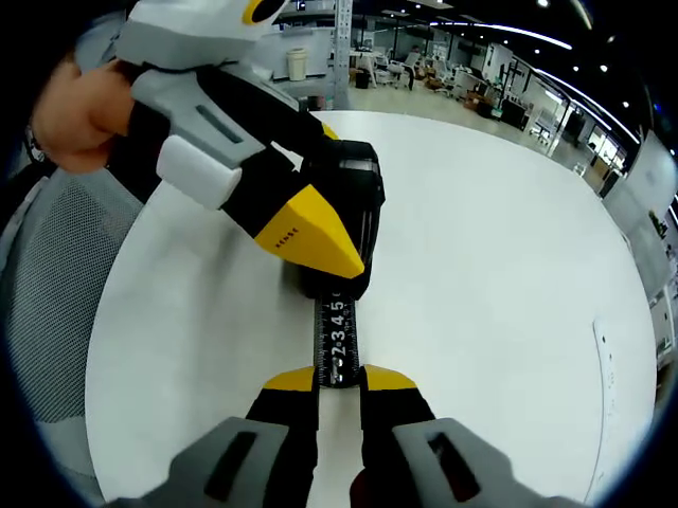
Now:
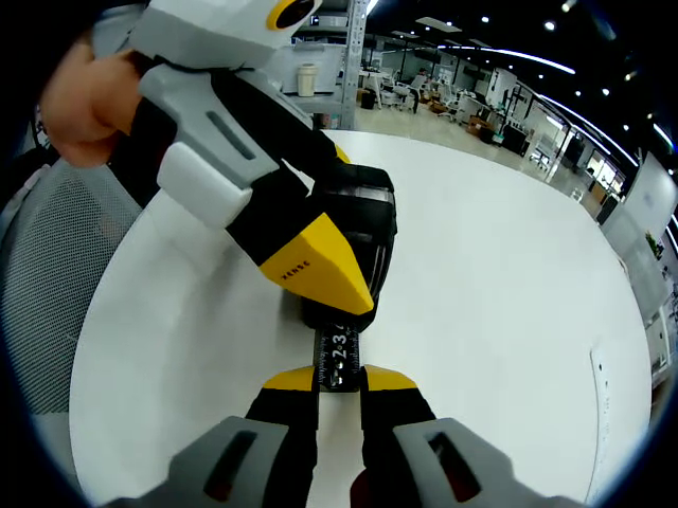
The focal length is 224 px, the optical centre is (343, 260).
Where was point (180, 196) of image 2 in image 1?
[178, 182]
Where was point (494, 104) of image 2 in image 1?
[491, 79]
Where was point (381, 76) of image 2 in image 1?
[374, 55]
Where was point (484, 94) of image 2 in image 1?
[480, 69]
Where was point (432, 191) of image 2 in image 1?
[428, 164]
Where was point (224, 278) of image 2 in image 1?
[227, 259]
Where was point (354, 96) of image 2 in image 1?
[346, 77]
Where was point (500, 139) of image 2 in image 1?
[499, 113]
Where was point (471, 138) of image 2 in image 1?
[469, 112]
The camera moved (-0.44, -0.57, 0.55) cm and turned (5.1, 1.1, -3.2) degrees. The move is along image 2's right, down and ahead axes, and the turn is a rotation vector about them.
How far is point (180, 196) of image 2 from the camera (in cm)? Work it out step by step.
Match in image 1: (178, 182)
Lens distortion: too large to triangulate
Depth by eye ~ 5.4 cm
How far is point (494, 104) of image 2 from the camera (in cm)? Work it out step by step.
Match in image 1: (491, 79)
Lens distortion: too large to triangulate
Depth by eye ~ 308.1 cm
